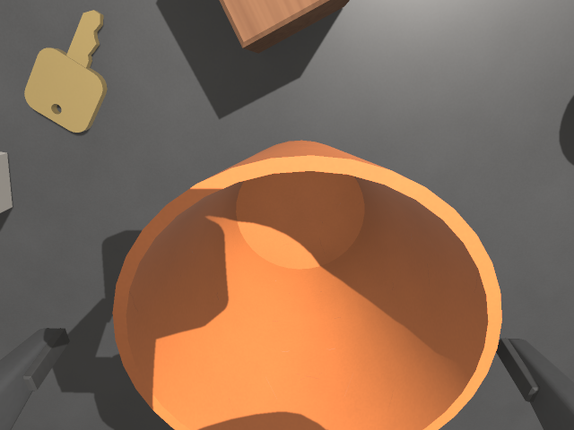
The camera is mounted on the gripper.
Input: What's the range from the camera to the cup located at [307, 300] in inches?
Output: 6.1
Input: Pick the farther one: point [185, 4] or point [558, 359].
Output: point [558, 359]
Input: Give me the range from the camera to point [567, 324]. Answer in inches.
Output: 7.3
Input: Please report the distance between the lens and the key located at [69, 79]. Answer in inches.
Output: 5.6
